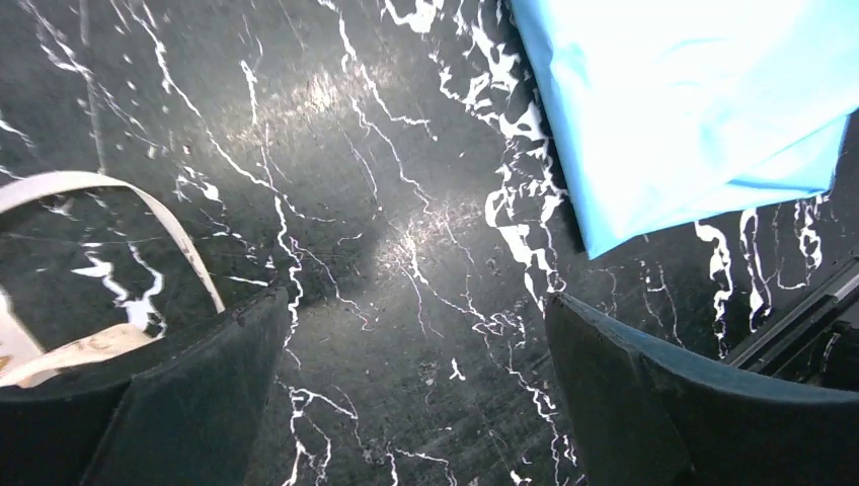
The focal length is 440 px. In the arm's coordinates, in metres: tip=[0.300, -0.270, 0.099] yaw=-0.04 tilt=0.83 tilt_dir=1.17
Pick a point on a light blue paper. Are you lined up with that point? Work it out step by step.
Light blue paper: at (699, 91)
Where the gripper would land if lowered vertically: (357, 262)
Gap right in the image ≈ 0.184 m
Gap up in the image ≈ 0.094 m
Image right, in the arm's axes = (cos(yaw), sin(yaw)) = (cos(-0.04), sin(-0.04)) = (0.999, -0.040)
Image up, in the arm's axes = (-sin(yaw), cos(yaw)) = (0.040, 0.999)
Move = gap right × image right + gap up × image up = 0.184 × (0.999, -0.040) + 0.094 × (0.040, 0.999) = (0.188, 0.087) m
Target = tip + move = (0.300, -0.270) + (0.188, 0.087) = (0.488, -0.183) m
Distance to move = √(0.188² + 0.087²) = 0.207 m
Lined up (within 0.02 m)? 0.207 ≥ 0.02, so no
